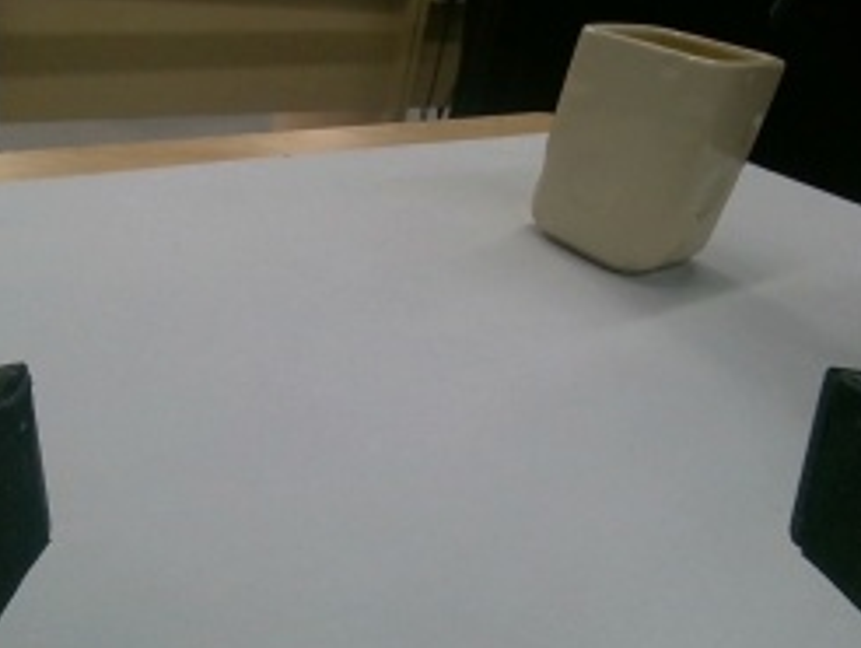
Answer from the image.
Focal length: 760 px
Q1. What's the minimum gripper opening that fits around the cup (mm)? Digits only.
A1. 95

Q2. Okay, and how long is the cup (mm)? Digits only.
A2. 136

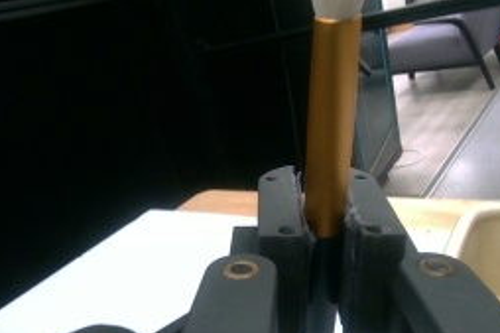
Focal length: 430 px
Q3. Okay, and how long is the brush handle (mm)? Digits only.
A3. 43

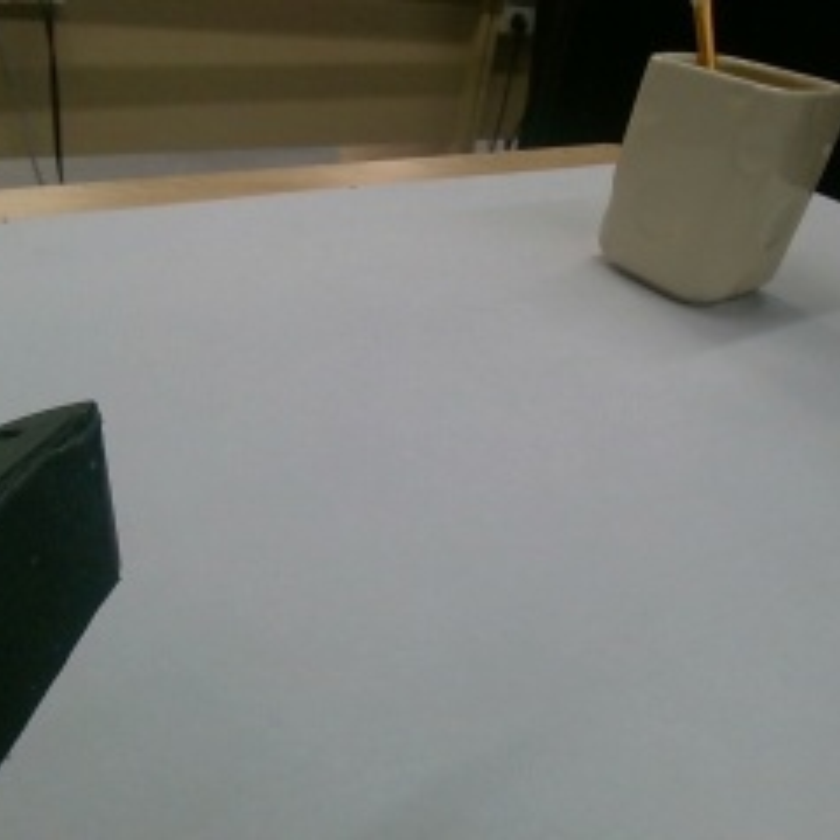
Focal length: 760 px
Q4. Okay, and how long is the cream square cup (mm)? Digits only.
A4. 133

